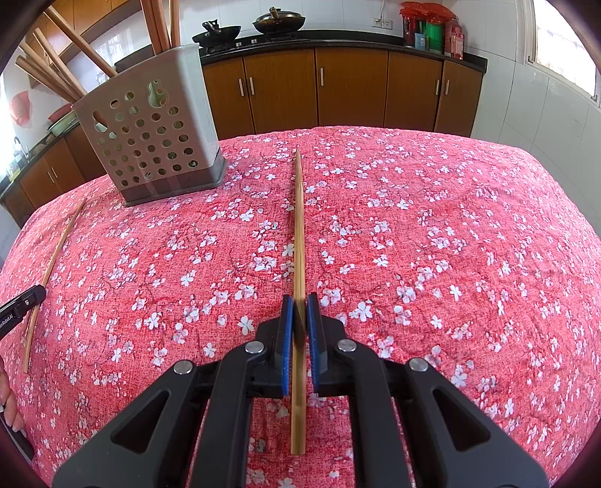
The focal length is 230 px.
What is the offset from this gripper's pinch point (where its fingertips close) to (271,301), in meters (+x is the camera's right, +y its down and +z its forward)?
(-0.018, -0.003, 0.004)

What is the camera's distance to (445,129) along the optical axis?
4.068 feet

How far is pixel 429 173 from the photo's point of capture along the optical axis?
216 millimetres

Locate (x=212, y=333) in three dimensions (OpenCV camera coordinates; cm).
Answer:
(-5.1, 5.2, 12.1)

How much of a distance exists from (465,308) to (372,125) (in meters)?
1.43

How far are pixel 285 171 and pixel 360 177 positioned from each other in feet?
0.24

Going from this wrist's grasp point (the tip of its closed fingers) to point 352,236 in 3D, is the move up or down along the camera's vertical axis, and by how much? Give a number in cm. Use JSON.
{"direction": "up", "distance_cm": 4.2}

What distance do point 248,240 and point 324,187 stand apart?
8.5 centimetres

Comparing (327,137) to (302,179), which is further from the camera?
(327,137)

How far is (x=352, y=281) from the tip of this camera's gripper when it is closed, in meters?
0.03

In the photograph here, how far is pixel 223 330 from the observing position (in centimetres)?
12.2

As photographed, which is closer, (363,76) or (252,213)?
(252,213)

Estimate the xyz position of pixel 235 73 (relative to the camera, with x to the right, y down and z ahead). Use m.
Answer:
(-0.347, -0.914, 0.956)

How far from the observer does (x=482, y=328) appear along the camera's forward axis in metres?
0.10

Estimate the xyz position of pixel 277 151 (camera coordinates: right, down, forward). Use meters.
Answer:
(-0.026, -0.107, 0.253)

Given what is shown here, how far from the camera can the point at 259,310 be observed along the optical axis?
130mm

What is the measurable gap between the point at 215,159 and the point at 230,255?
114mm

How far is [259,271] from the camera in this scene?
0.484 feet

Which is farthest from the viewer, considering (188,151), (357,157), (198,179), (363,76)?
(363,76)

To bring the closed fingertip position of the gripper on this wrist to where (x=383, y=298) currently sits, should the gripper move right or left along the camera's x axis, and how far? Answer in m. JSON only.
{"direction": "right", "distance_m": 0.048}

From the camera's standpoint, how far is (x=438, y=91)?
3.389 feet

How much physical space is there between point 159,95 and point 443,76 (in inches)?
62.15

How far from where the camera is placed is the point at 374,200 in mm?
188

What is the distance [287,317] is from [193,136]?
17.3 cm

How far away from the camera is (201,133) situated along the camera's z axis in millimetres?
175

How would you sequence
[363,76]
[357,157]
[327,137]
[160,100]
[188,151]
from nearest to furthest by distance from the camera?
[160,100] < [188,151] < [357,157] < [327,137] < [363,76]
